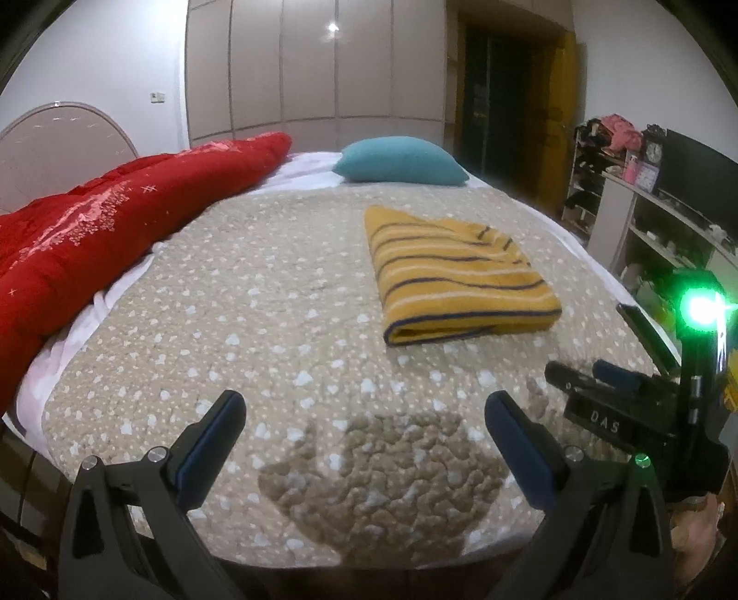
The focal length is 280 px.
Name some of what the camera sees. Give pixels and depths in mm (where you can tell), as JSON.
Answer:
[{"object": "red quilt", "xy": [106, 231]}, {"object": "beige spotted bedspread", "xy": [277, 300], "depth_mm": 340}, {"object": "teal pillow", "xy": [401, 162], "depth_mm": 767}]

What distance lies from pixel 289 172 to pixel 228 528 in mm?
1082

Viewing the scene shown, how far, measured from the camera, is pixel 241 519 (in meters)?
0.145

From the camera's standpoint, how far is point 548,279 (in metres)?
0.369

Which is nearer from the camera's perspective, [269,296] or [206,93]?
[269,296]

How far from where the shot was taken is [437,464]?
0.601 feet

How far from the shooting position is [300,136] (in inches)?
74.30

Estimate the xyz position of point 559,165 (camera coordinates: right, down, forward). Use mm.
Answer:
(1874, -1382, 2003)

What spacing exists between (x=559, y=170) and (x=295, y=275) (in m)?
2.866

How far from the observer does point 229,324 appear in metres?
0.303

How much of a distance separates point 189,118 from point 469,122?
113.31 inches

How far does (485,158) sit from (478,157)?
0.093m

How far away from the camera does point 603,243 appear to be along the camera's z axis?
51.03 inches

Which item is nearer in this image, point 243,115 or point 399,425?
point 399,425

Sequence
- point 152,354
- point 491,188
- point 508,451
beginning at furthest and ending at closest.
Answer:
point 491,188 → point 152,354 → point 508,451

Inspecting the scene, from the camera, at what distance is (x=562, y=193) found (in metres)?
2.067

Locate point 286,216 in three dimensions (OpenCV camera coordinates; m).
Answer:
(-0.170, -0.199, 0.572)

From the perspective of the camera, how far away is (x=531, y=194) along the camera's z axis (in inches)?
101.81
